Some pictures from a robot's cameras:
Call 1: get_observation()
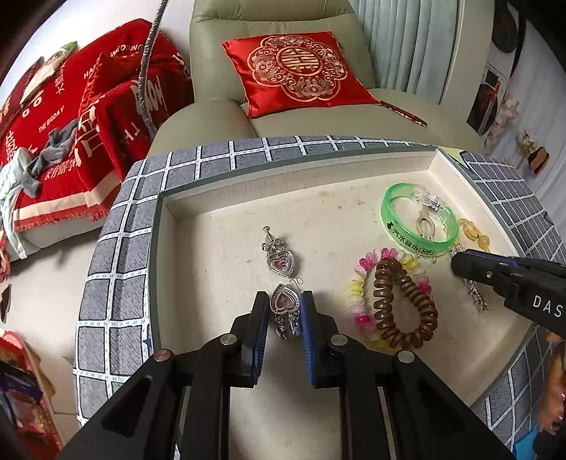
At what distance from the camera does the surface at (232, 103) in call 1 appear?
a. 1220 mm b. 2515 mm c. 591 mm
c
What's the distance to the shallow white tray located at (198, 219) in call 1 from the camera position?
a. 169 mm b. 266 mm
a
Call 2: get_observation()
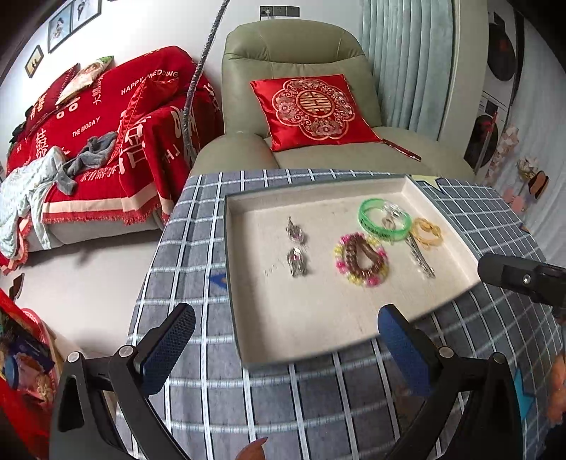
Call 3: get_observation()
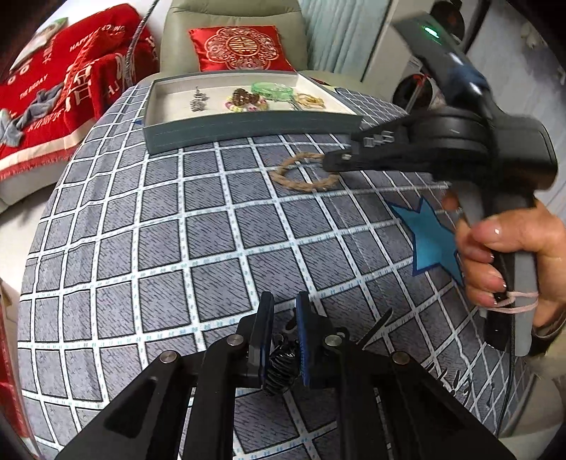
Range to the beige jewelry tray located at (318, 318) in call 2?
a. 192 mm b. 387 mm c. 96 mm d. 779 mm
a
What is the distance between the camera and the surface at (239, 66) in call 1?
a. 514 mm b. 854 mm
a
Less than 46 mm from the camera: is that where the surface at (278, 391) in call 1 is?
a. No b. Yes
a
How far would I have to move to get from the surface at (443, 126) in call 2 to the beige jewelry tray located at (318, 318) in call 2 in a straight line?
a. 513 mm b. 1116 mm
b
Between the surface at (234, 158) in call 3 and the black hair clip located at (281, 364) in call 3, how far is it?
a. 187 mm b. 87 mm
a
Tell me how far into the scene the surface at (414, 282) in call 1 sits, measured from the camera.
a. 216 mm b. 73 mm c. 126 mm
c
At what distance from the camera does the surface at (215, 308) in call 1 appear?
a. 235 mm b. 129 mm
b
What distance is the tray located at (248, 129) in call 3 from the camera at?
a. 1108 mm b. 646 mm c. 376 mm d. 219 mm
d
